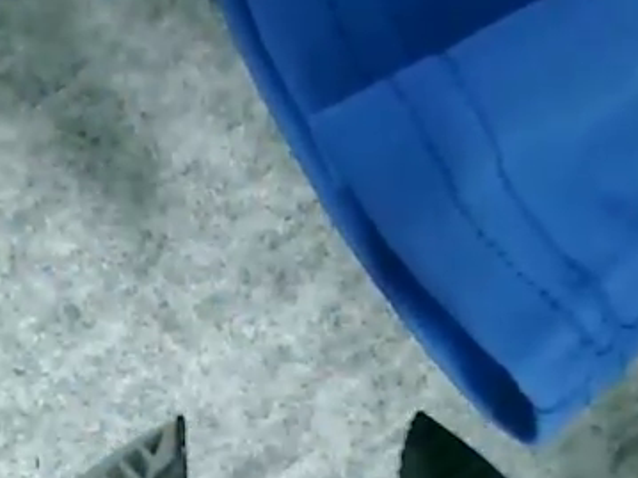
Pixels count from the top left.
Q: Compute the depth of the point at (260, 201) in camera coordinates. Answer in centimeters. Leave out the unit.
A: 13.8
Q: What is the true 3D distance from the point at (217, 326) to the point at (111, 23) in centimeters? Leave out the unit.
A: 5.8
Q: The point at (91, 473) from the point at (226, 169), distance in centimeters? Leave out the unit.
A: 5.3
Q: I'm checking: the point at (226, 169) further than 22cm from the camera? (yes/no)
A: no
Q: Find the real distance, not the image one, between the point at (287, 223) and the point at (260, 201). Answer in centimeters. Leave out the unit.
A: 0.7
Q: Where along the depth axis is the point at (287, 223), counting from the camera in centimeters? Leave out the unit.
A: 14.1
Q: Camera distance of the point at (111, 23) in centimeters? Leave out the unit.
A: 11.5
